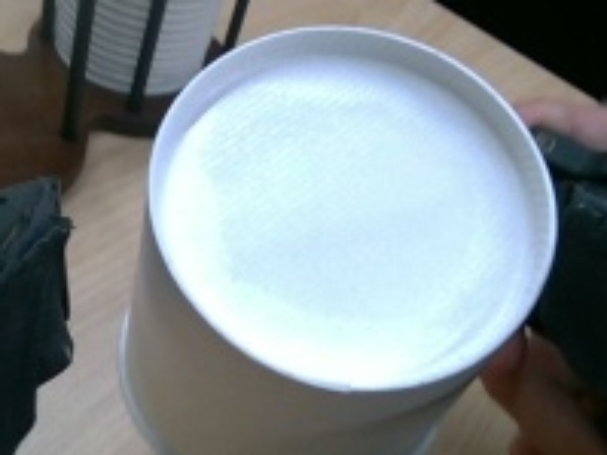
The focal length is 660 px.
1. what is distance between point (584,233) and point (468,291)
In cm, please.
~1.8 cm
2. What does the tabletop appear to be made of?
The tabletop appears to be made of light-coloured wood or a wood-effect material.
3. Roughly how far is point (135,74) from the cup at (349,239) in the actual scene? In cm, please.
~22.1 cm
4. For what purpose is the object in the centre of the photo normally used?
Holding drinks.
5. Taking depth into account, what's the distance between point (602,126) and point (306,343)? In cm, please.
~12.3 cm
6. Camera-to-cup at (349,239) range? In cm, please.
~9.4 cm
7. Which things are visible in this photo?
The photo shows an upside-down white cup, a ridged white object behind dark rods, a brown item beneath them, dark gripper jaws, part of a hand and a wood-look table.
